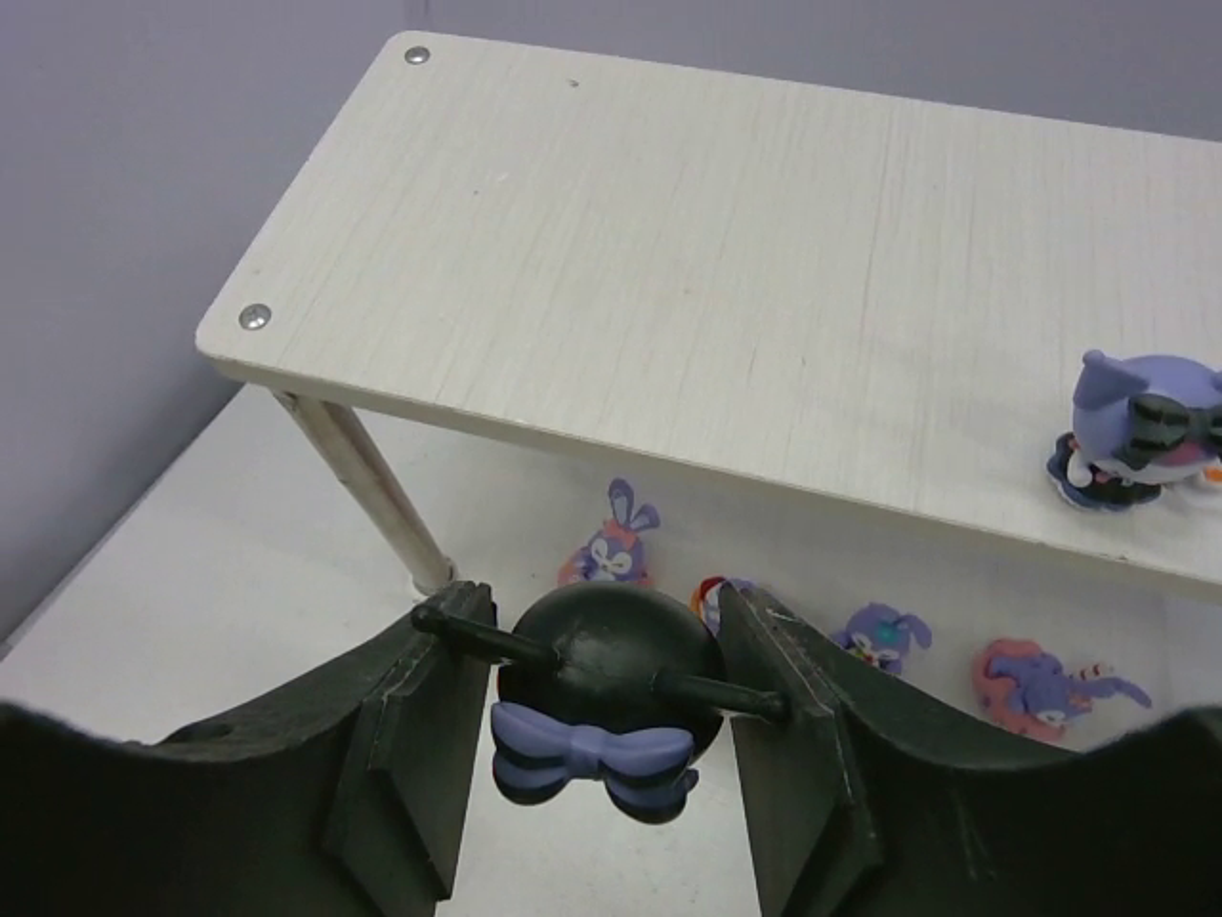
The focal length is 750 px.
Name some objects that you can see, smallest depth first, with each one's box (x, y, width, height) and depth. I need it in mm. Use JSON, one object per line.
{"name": "pink and purple figurine", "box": [1046, 350, 176, 162], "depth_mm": 185}
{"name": "white shelf", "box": [199, 34, 1023, 568], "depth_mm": 268}
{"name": "pink and purple figurine", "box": [972, 638, 179, 105], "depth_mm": 435}
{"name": "pink and purple figurine", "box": [558, 478, 103, 108], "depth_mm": 476}
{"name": "white shelf", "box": [0, 390, 1222, 527], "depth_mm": 600}

